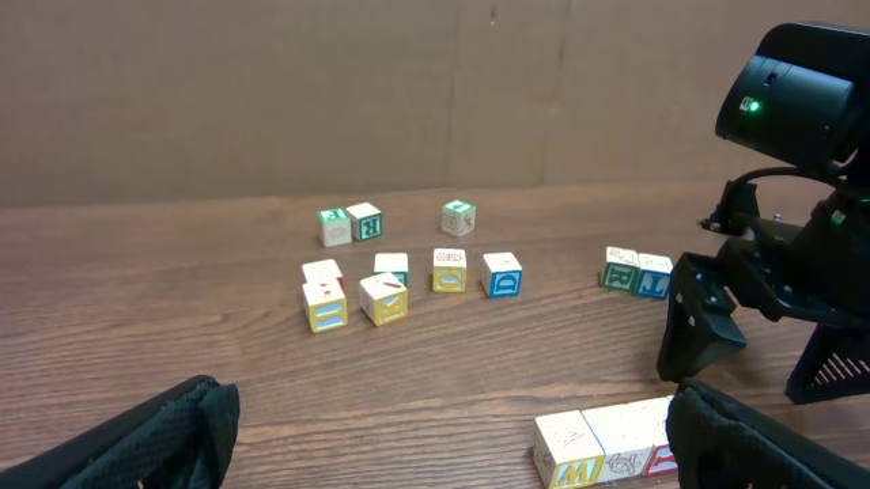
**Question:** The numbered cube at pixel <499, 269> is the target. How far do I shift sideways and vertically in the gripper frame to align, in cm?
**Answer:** 5.8 centimeters to the right, then 12.5 centimeters down.

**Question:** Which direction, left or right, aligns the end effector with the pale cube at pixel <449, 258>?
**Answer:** Right.

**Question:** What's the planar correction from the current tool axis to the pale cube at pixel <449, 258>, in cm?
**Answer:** 1.2 centimeters to the right, then 12.2 centimeters down.

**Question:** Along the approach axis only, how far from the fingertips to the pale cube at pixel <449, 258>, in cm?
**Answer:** Roughly 29.8 centimeters.

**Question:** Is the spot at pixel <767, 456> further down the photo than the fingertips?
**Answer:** Yes.

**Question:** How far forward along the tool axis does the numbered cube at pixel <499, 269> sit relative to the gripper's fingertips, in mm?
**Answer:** Roughly 283 millimeters.

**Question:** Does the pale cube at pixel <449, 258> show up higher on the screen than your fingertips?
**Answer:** Yes.

